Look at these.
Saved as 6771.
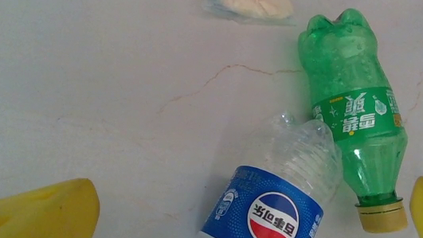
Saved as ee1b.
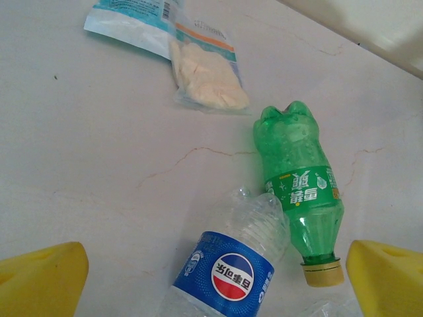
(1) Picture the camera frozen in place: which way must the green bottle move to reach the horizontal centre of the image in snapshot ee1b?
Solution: Left.
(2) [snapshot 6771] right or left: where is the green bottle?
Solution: Right.
